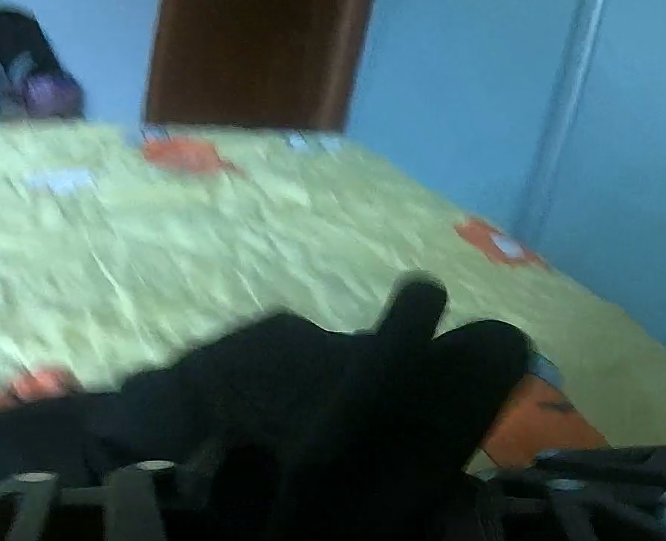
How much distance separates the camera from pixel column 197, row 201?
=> 17.1 inches
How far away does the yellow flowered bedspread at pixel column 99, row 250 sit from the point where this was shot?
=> 13.3 inches
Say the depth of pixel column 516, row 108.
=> 36.4 inches
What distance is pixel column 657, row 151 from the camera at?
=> 26.3 inches
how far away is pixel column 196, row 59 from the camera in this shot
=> 85.7 inches
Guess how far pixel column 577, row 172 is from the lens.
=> 31.6 inches
